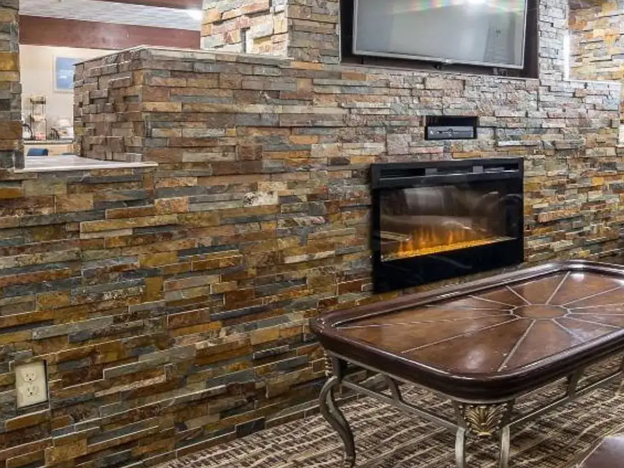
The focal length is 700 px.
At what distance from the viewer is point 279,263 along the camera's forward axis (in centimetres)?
292

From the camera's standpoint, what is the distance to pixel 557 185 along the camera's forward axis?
383 cm

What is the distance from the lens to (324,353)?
3.06 metres

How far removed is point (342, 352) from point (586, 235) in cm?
250

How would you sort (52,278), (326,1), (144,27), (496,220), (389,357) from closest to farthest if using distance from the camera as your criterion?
(389,357) < (52,278) < (326,1) < (496,220) < (144,27)

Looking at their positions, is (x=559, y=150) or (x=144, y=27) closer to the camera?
(x=559, y=150)

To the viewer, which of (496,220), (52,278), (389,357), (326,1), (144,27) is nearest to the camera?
(389,357)

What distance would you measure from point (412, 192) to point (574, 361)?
1.56 metres

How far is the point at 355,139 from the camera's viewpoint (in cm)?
306

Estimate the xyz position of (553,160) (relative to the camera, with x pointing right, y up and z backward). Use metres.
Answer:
(1.38, 0.42, -3.80)

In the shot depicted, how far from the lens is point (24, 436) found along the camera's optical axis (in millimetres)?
2515

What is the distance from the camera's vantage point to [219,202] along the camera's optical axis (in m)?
2.77

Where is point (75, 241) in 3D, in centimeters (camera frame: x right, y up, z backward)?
(-70, -1, -251)

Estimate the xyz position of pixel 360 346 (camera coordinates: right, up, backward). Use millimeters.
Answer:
(154, -309, -2033)

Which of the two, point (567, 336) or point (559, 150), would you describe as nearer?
point (567, 336)

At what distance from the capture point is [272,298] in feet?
9.56

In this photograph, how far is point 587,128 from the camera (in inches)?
155

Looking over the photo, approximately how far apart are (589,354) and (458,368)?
383mm

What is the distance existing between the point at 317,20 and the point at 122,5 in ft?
16.0

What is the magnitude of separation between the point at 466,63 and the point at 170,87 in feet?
5.03

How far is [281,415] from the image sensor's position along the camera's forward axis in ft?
9.77

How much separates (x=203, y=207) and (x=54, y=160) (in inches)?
22.1

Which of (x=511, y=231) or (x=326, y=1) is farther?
(x=511, y=231)
